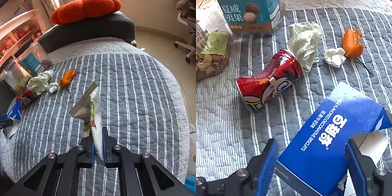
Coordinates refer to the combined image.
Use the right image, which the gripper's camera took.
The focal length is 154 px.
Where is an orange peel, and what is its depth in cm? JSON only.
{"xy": [352, 43], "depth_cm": 24.3}
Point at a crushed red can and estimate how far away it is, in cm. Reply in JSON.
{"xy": [267, 82], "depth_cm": 16.8}
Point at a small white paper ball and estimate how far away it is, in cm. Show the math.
Position in the image: (335, 57)
Edge pixels: (324, 59), (345, 57)
Size in the image = sqrt((345 - 324)^2 + (59 - 57)^2) = 21 px
Physical size ≈ 3.4 cm
Distance = focal length * physical size / size in the image = 154 * 3.4 / 21 = 24.9 cm
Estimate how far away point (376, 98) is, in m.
0.237
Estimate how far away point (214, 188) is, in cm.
6.4
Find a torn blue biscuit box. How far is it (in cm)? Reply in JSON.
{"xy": [332, 137], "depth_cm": 11.3}
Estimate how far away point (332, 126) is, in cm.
11.6
